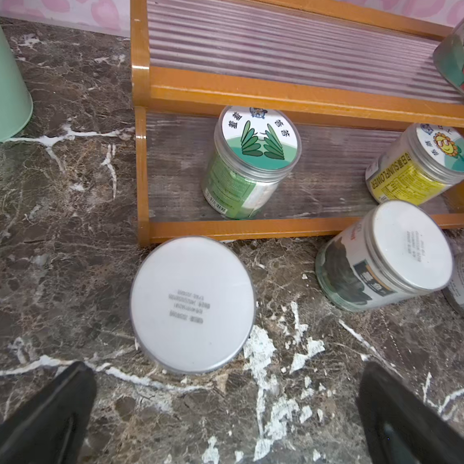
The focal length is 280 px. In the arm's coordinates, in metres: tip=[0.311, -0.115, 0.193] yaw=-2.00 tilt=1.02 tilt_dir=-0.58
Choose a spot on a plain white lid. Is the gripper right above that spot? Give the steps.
Plain white lid: pixel (193, 265)
Going straight down, the gripper lands at: (175, 386)
Gap right in the image: about -0.003 m
Gap up in the image: about 0.067 m
Image right, in the arm's axes = (cos(yaw), sin(yaw)) = (cos(-2.00), sin(-2.00)) = (-0.416, -0.909)
Image up, in the arm's axes = (-sin(yaw), cos(yaw)) = (0.909, -0.416)
Move = gap right * image right + gap up * image up = -0.003 * (-0.416, -0.909) + 0.067 * (0.909, -0.416) = (0.062, -0.025) m
Target = tip + move = (0.311, -0.115) + (0.062, -0.025) = (0.373, -0.140) m
Distance to move = sqrt(0.062^2 + (-0.025)^2) = 0.067 m
Lined up (within 0.02 m)? 0.067 >= 0.02, so no
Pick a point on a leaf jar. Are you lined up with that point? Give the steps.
Leaf jar: pixel (256, 154)
Going straight down, the gripper lands at: (175, 386)
Gap right in the image: about 0.046 m
Gap up in the image: about 0.166 m
Image right, in the arm's axes = (cos(yaw), sin(yaw)) = (cos(-2.00), sin(-2.00)) = (-0.416, -0.909)
Image up, in the arm's axes = (-sin(yaw), cos(yaw)) = (0.909, -0.416)
Move = gap right * image right + gap up * image up = 0.046 * (-0.416, -0.909) + 0.166 * (0.909, -0.416) = (0.132, -0.111) m
Target = tip + move = (0.311, -0.115) + (0.132, -0.111) = (0.443, -0.226) m
Distance to move = sqrt(0.132^2 + (-0.111)^2) = 0.172 m
Lined up (within 0.02 m)? 0.172 >= 0.02, so no
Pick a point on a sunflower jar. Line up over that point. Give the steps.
Sunflower jar: pixel (426, 162)
Going straight down, the gripper lands at: (175, 386)
Gap right in the image: about 0.252 m
Gap up in the image: about 0.203 m
Image right, in the arm's axes = (cos(yaw), sin(yaw)) = (cos(-2.00), sin(-2.00)) = (-0.416, -0.909)
Image up, in the arm's axes = (-sin(yaw), cos(yaw)) = (0.909, -0.416)
Move = gap right * image right + gap up * image up = 0.252 * (-0.416, -0.909) + 0.203 * (0.909, -0.416) = (0.080, -0.314) m
Target = tip + move = (0.311, -0.115) + (0.080, -0.314) = (0.391, -0.429) m
Distance to move = sqrt(0.080^2 + (-0.314)^2) = 0.324 m
Already lined up (within 0.02 m)? 0.324 >= 0.02, so no
